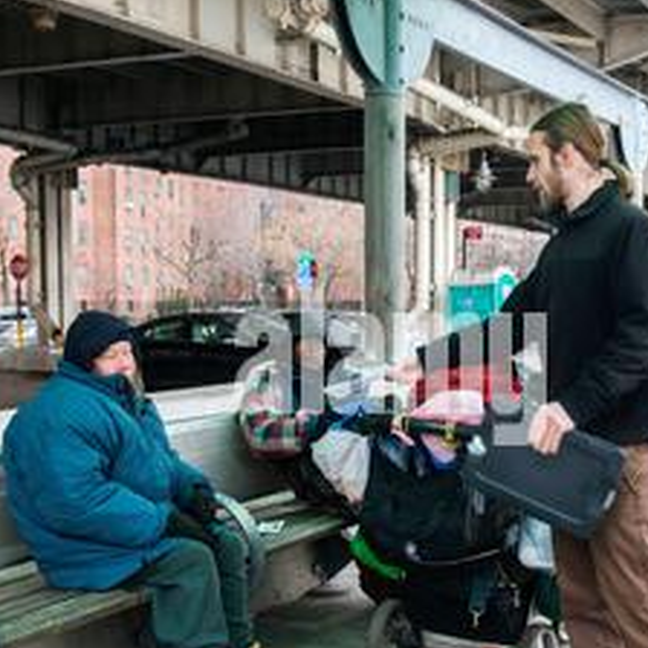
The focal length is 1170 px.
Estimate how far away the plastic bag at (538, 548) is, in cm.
438.3
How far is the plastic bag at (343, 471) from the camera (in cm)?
527.7
